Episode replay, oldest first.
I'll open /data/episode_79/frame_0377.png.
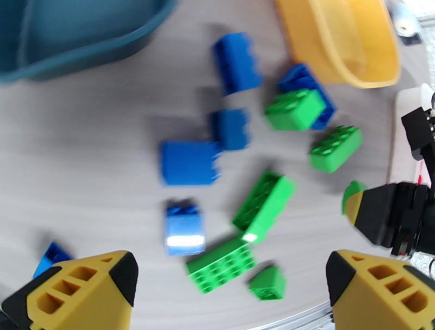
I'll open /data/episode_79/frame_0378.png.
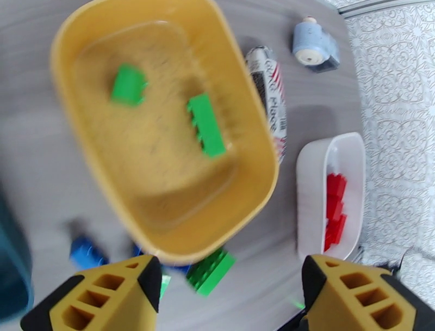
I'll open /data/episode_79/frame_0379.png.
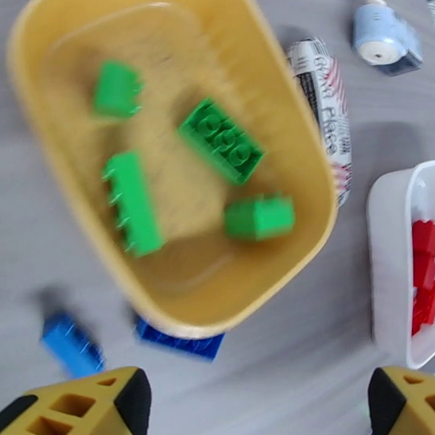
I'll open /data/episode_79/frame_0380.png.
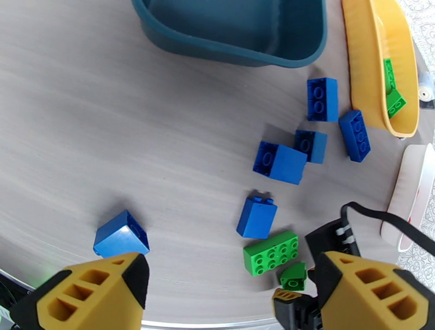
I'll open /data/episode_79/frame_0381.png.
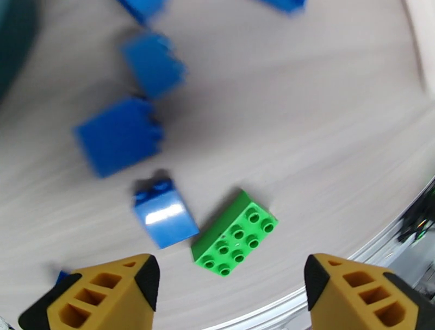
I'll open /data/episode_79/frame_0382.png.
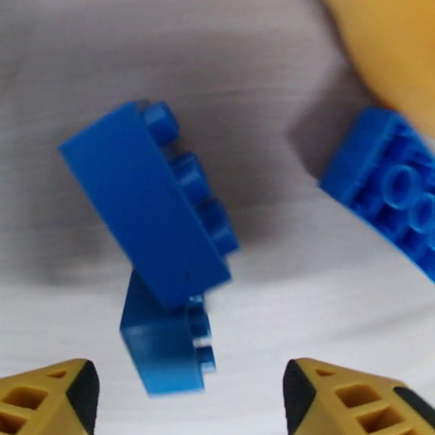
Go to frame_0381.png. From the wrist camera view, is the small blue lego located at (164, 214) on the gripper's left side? Yep
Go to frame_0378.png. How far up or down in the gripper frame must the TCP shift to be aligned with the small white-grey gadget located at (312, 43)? Move 11.0 centimeters up.
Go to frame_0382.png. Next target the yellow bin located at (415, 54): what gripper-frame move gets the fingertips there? The fingertips need to go 4.8 centimeters to the right, 9.7 centimeters up and 0.1 centimeters back.
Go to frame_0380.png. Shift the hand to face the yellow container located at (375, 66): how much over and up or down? 18.8 centimeters to the right and 9.2 centimeters up in the tool frame.
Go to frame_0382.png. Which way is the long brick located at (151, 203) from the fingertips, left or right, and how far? 0.8 centimeters to the left to line up with the long brick located at (151, 203).
